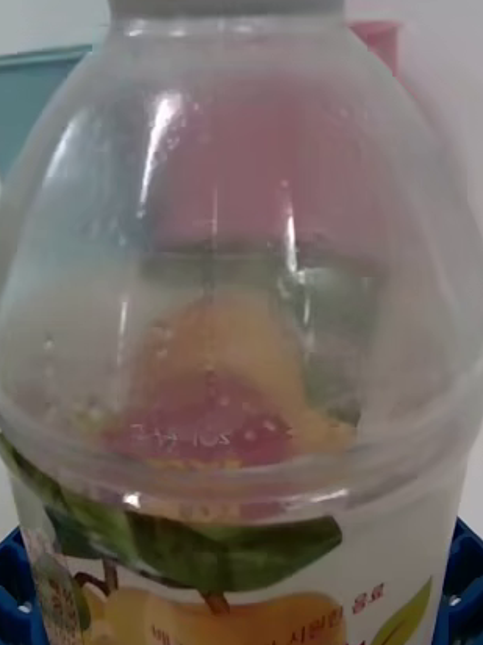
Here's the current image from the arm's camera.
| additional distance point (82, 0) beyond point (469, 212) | 11.4 centimetres. |
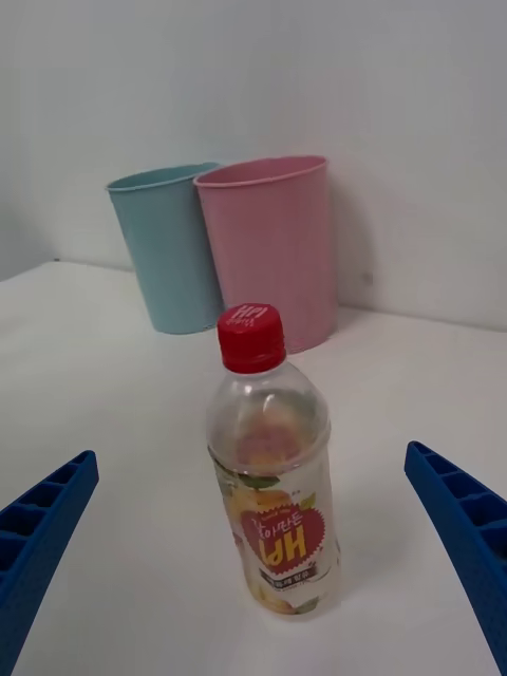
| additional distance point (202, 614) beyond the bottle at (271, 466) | 8.0 centimetres. |
